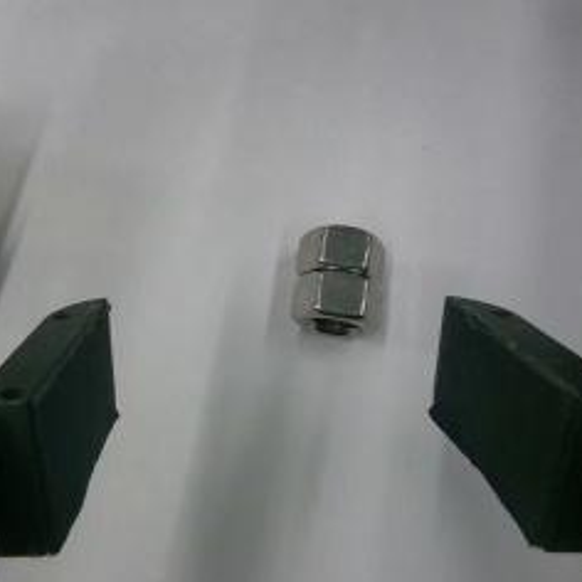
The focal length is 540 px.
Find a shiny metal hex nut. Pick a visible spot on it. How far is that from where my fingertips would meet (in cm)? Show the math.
Where the fingertips would meet: at (279, 332), depth ≈ 11.4 cm
Shiny metal hex nut: at (344, 250), depth ≈ 13.7 cm
Ahead = object depth - fingertip depth = 13.7 - 11.4 = 2.3 cm
Right of the fingertips ≈ 1.9 cm
Down from the fingertips ≈ -1.9 cm
Total distance = √(ahead² + right² + down²) = √(2.3² + 1.9² + (-1.9)²) = 3.5 cm
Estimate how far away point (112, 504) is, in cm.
14.2
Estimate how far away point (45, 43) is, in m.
0.191
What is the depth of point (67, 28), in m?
0.192
